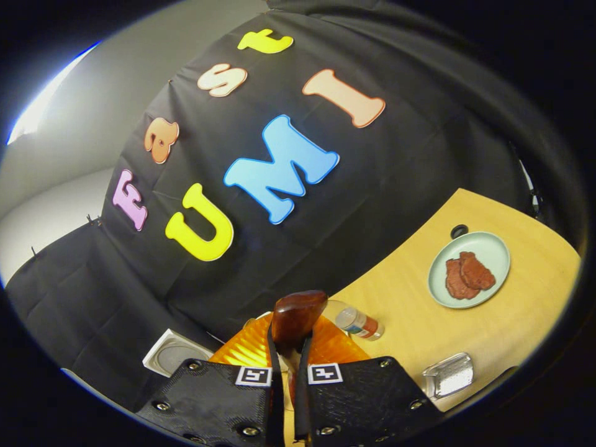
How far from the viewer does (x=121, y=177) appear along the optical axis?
734 millimetres

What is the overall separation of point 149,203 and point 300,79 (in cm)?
89.6

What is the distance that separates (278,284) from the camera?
2.531 feet

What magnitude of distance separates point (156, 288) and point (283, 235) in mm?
739

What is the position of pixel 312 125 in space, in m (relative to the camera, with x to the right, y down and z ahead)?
(0.054, -0.380, 0.605)

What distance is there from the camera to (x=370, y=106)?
54.2 cm

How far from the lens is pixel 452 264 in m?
0.34

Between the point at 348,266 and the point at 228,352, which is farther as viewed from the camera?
the point at 348,266

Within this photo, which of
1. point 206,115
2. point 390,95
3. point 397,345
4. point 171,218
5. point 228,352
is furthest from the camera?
point 171,218

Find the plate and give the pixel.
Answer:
(469, 270)

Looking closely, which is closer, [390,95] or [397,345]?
[397,345]

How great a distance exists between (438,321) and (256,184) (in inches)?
28.02

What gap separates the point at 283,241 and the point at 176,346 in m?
0.58

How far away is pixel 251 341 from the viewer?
0.09 meters

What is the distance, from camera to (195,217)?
0.75 m

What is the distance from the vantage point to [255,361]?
0.239 ft

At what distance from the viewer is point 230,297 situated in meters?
0.81

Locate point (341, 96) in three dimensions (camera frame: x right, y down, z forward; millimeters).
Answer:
(158, -501, 551)
